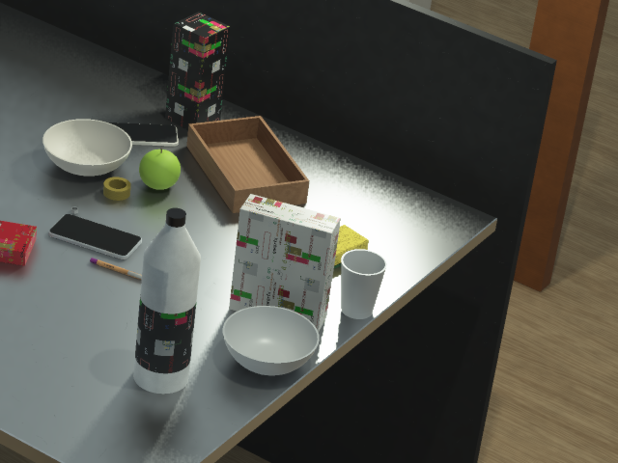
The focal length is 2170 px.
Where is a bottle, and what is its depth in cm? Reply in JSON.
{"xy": [167, 308], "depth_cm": 333.2}
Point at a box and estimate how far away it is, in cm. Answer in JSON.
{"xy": [197, 70], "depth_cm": 403.7}
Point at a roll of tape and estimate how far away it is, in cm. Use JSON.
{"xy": [119, 192], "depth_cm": 387.0}
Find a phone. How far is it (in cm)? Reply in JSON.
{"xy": [150, 134], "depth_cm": 406.8}
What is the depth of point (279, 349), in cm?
354.8
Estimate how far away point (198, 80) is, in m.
4.045
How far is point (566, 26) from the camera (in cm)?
501.1
